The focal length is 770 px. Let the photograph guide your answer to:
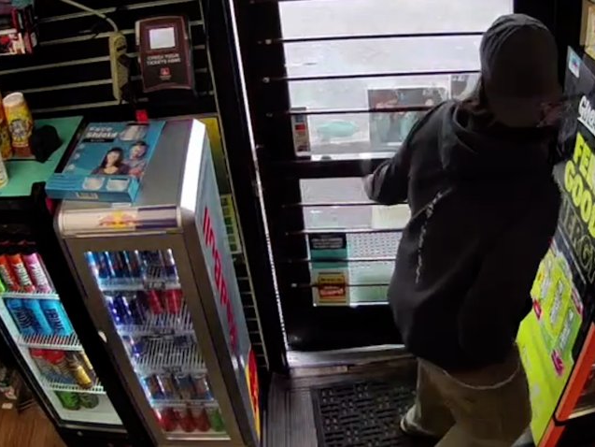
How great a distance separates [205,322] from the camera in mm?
2316

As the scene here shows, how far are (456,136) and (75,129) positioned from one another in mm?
1194

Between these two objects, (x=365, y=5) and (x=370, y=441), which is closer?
(x=365, y=5)

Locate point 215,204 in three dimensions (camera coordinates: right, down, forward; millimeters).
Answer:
(-257, -60, 2404)

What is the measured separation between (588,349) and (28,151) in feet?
6.04

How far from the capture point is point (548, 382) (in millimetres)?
2819

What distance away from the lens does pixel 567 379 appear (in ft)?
8.56

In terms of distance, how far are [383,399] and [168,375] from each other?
0.99 m

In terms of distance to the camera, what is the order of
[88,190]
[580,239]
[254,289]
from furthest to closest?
1. [254,289]
2. [580,239]
3. [88,190]

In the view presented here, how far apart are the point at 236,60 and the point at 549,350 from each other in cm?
153

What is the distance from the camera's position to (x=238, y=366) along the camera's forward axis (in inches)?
103

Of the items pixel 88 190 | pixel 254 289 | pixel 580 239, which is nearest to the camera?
pixel 88 190

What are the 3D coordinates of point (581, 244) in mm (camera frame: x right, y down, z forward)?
(904, 67, 2438)

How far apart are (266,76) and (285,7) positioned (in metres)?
0.22

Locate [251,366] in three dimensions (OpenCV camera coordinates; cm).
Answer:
(-18, 55, 298)

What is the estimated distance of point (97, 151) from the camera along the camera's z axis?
7.26 ft

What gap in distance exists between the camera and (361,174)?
2.67m

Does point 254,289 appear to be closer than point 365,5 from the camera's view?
No

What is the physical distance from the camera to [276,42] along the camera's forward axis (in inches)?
91.8

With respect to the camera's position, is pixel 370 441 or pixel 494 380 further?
pixel 370 441

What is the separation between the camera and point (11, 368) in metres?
3.22

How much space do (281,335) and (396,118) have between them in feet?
3.56

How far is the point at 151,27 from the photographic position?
216 centimetres
